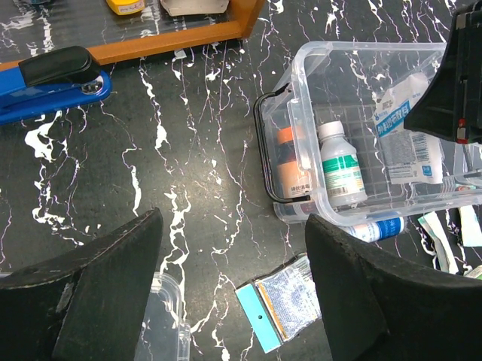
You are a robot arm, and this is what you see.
If I tell the robot to shift its gripper leftward in the camera frame, will that help it reach the white gauze packet at (412, 153)?
no
Right or left: which direction should I push the white bottle at (343, 182) to widen its gap from the photo's centre line?
right
Sliding the white bottle at (343, 182) straight sideways out of the frame, which way is the longer trip, left or right?
left
If someone wants the gripper to back off from the white gauze packet at (412, 153), which way, left or right, should they move it in the camera's view?
left
